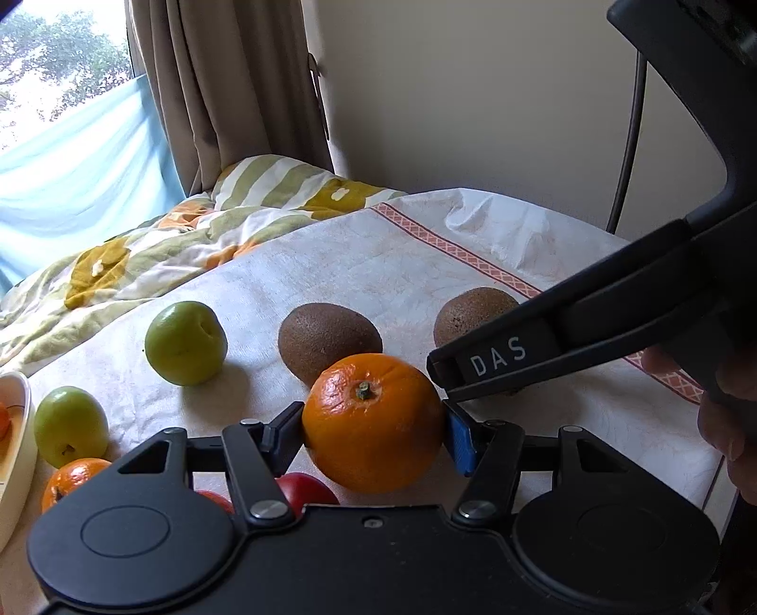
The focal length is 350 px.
[request] Imagine walking toward the camera from a point far beyond both objects along its line of sight. Which would you reach first, the brown fruit at (x=319, y=334) or the large orange at (x=372, y=415)?
[reply] the brown fruit
[request] If this were one lens of a stereo pair, which would show the larger disparity between left and right images: the brown fruit at (x=319, y=334) or the large orange at (x=372, y=415)?
[reply] the large orange
